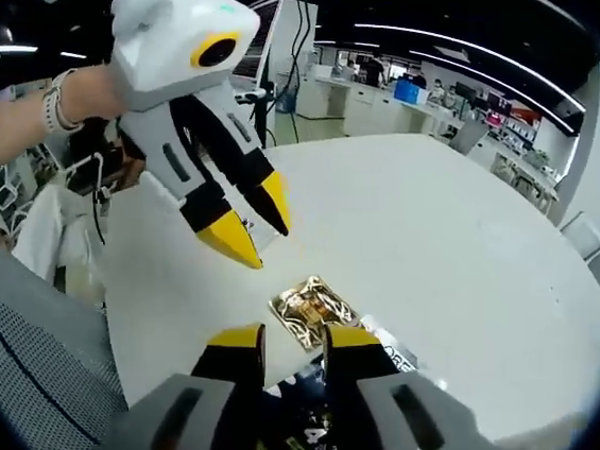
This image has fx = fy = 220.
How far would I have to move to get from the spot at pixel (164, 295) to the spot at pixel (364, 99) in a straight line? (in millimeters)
2985 mm
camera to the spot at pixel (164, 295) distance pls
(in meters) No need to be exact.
0.20 m
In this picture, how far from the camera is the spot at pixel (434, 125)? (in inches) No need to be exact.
93 in
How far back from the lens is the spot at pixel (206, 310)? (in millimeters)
193 mm
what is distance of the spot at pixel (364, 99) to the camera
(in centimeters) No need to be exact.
246 cm
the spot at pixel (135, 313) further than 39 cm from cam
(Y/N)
N
